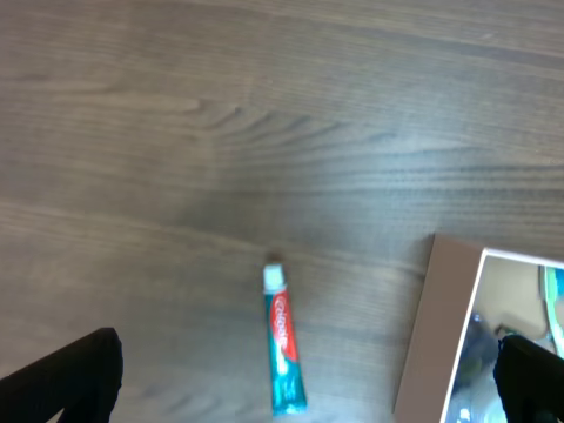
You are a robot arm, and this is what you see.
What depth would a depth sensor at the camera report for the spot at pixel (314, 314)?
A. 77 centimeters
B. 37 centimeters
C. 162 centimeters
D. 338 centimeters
B.
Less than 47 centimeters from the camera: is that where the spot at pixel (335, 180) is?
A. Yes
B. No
A.
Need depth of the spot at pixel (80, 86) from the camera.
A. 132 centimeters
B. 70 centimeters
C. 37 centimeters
C.
